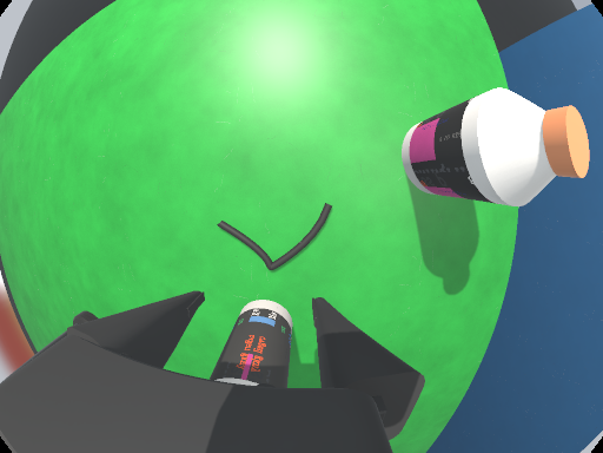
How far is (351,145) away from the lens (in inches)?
6.63

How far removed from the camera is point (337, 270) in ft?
0.616

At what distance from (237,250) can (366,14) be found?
250 millimetres

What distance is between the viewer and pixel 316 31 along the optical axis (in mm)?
148

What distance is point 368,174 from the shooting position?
0.172 meters

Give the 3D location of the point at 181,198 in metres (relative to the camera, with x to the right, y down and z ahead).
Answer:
(-0.103, -0.024, 0.178)

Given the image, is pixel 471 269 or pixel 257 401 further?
pixel 471 269

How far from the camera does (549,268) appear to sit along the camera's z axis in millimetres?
254

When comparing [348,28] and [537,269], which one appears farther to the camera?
[537,269]

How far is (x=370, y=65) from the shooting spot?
0.154 meters

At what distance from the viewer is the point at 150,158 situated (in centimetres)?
17.1

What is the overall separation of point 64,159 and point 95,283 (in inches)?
6.54

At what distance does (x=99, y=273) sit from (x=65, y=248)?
0.084 meters

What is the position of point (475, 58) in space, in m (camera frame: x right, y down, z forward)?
(0.184, -0.178, 0.144)

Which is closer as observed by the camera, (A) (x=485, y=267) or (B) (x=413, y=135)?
(B) (x=413, y=135)

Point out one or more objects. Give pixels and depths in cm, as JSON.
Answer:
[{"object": "bottle", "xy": [257, 347], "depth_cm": 13.1}]

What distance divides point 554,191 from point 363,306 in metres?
0.450

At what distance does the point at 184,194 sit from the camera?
17.7 centimetres
